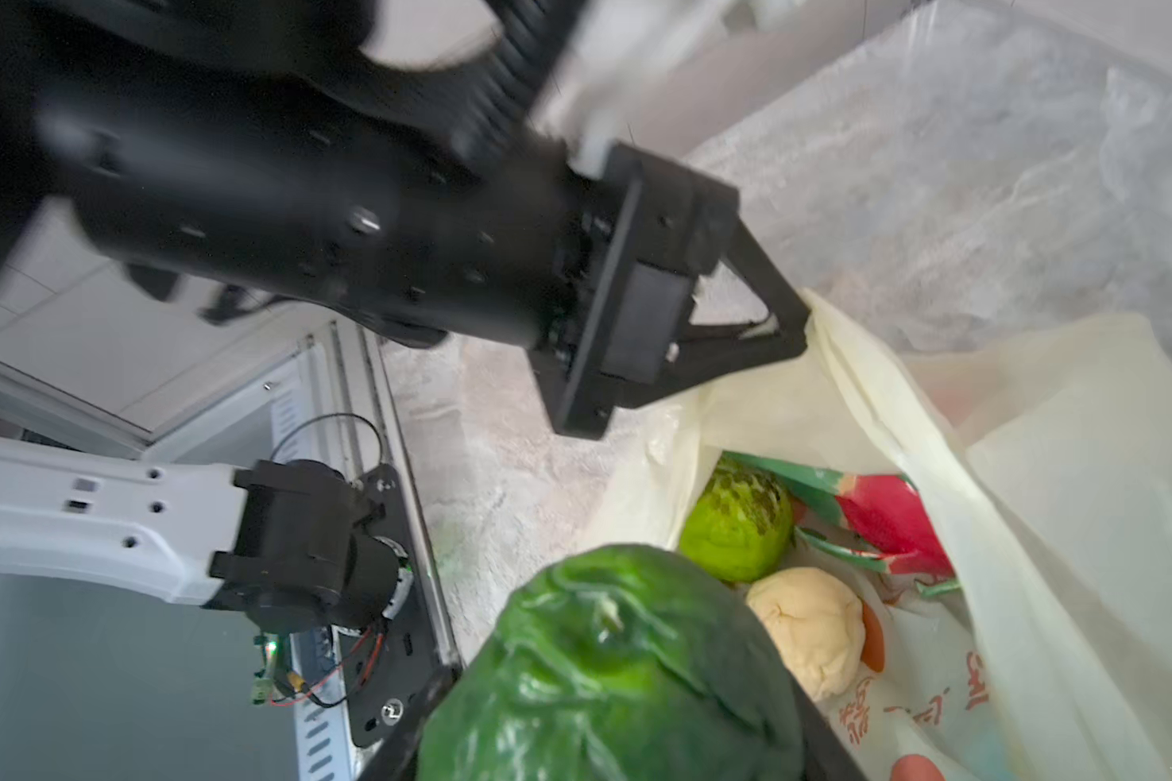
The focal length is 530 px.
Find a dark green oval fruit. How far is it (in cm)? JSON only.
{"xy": [617, 719], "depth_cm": 5.9}
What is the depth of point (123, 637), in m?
0.487
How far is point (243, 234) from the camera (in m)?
0.115
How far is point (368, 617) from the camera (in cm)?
39.5
